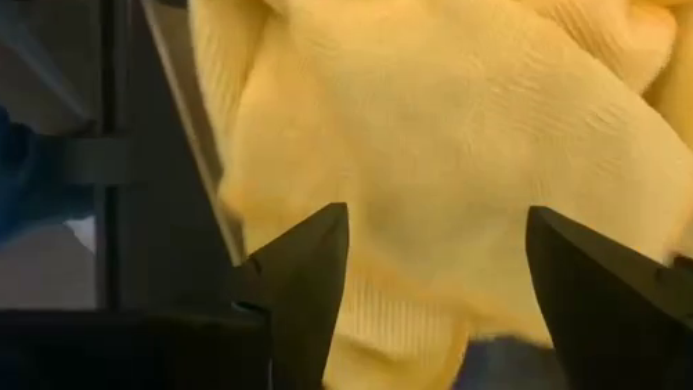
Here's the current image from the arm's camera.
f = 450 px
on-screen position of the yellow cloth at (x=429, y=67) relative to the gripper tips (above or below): Above.
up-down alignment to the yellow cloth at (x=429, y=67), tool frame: Up: 34 mm.
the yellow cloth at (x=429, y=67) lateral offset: Left: 3 mm.
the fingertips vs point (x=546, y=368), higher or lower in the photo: Higher.
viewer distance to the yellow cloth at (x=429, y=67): 112 mm.
